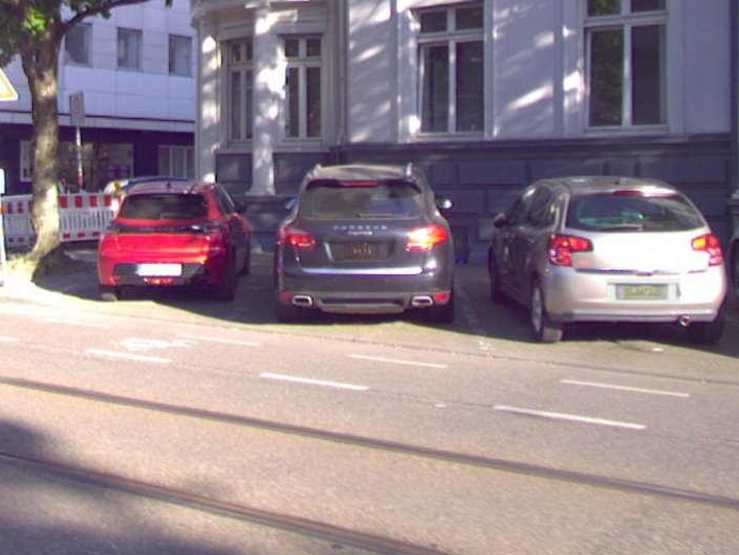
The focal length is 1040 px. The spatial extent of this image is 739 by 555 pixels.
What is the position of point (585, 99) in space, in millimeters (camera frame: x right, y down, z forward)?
(3247, -2658, 16343)

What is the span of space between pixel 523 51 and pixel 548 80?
61cm

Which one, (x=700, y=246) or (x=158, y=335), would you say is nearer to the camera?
(x=700, y=246)

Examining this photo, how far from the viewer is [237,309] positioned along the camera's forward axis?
13.3m

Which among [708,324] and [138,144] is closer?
[708,324]

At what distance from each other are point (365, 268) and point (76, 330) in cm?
366

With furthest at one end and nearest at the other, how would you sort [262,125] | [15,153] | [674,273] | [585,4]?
1. [15,153]
2. [262,125]
3. [585,4]
4. [674,273]

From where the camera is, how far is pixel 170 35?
1464 inches

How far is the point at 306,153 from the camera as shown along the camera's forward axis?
1956 centimetres

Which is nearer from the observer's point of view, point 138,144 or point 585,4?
point 585,4

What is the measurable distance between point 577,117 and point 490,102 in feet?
4.64

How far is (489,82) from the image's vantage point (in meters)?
16.9

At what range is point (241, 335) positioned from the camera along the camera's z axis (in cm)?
1161

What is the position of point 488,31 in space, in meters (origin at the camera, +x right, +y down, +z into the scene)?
(2.18, -4.46, 19.56)

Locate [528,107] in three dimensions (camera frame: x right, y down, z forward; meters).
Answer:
(2.45, -2.59, 16.60)

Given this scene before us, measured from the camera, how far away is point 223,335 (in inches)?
457

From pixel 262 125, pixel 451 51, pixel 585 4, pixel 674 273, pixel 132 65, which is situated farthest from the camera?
pixel 132 65

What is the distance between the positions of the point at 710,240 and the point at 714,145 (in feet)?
18.9

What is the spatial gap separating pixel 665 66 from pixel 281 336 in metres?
8.01

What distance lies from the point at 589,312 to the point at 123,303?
5640 mm

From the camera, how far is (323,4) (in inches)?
742

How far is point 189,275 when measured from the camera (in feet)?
40.6

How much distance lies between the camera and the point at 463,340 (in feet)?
36.8
